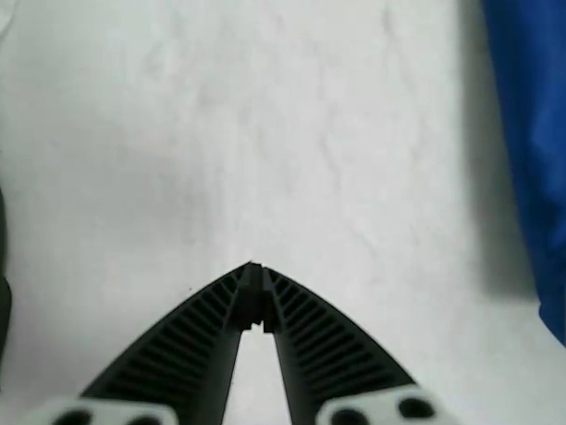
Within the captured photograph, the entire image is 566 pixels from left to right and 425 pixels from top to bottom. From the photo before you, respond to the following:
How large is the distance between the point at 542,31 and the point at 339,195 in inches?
3.38

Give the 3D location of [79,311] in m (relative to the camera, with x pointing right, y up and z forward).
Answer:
(-0.089, -0.043, 0.182)

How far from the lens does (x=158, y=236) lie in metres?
0.174

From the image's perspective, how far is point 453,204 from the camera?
0.161m

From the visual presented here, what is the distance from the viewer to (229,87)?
16.2 centimetres

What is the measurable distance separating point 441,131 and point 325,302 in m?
0.086

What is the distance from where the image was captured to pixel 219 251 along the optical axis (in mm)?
172

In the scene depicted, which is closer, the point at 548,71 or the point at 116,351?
the point at 548,71

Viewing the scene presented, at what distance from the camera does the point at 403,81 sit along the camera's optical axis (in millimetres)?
156

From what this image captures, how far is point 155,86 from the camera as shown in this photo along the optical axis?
16.5cm

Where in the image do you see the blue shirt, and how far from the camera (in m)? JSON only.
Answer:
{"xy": [533, 133], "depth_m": 0.141}

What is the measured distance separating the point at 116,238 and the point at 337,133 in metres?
0.101

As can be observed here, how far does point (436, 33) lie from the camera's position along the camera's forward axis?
153 mm

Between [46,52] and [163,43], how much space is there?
1.90 inches

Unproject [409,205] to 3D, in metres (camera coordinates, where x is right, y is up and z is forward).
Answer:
(0.049, 0.003, 0.162)

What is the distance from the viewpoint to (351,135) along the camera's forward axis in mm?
161
